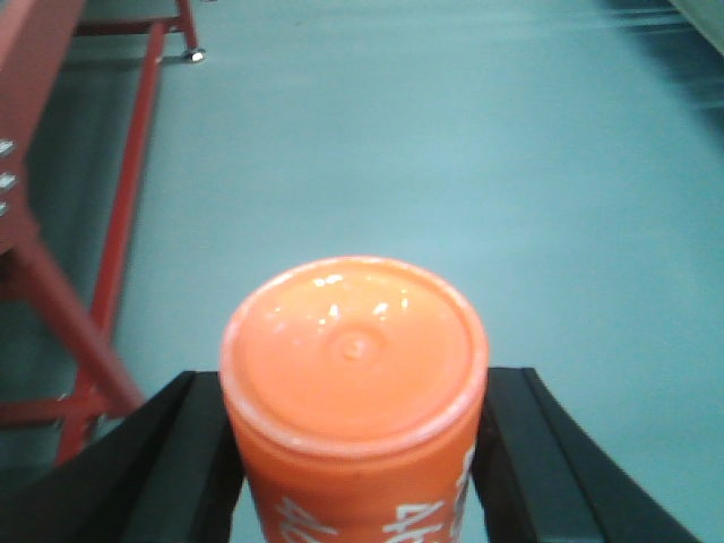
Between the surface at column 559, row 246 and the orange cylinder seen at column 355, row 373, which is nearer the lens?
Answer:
The orange cylinder seen at column 355, row 373.
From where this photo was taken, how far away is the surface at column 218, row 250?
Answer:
148.6 cm.
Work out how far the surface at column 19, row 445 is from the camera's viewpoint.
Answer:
117.5 cm.
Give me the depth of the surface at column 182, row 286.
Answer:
141.7 cm.
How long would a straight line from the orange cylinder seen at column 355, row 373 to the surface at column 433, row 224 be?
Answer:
145.4 cm.
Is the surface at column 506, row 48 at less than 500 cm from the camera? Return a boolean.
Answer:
True
